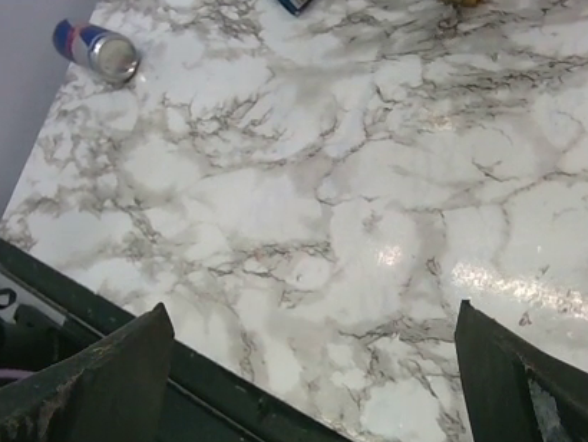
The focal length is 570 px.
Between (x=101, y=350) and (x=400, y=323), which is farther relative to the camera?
(x=400, y=323)

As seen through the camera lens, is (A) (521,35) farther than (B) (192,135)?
No

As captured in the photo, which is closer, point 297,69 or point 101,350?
point 101,350

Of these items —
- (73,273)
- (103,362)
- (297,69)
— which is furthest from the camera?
(73,273)

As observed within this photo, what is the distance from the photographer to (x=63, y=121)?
0.75m

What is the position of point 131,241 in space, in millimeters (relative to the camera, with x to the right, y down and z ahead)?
(-161, 21, 573)

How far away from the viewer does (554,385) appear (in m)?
0.09

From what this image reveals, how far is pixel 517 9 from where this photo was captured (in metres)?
0.38

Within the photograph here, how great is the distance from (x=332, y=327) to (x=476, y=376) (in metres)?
0.27

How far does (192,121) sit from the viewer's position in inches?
22.64

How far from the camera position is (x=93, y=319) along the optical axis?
0.57 m

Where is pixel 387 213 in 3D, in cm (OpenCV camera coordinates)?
(6.6, -0.5, 39.4)

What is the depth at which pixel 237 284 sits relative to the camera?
0.46 meters

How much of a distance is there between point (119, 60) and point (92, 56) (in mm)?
29

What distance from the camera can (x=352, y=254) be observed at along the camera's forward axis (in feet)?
1.32

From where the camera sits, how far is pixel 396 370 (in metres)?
0.35

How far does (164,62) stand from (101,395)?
587 millimetres

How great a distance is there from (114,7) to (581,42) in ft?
2.02

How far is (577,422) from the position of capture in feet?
0.24

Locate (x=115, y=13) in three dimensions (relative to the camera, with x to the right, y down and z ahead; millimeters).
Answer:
(-231, -268, 759)

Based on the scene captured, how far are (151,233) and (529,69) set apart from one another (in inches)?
14.52

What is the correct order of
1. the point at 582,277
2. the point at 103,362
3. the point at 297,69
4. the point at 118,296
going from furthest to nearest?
the point at 118,296 > the point at 297,69 > the point at 582,277 > the point at 103,362

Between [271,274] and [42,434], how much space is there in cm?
35.7
